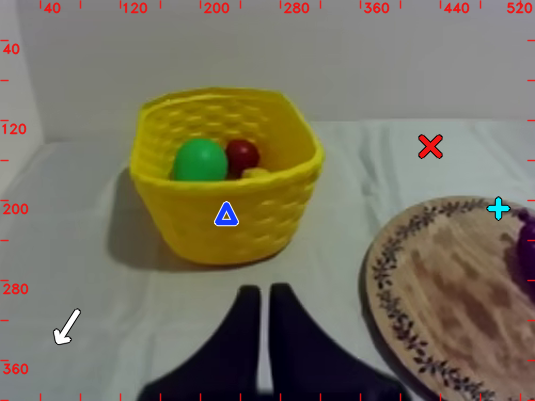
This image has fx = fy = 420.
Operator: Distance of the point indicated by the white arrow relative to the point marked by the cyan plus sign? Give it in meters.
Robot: about 0.558 meters
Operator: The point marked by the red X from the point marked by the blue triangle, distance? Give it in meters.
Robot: about 0.420 meters
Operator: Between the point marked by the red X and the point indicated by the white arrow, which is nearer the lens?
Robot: the point indicated by the white arrow
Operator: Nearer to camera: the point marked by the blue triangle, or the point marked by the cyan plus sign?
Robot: the point marked by the blue triangle
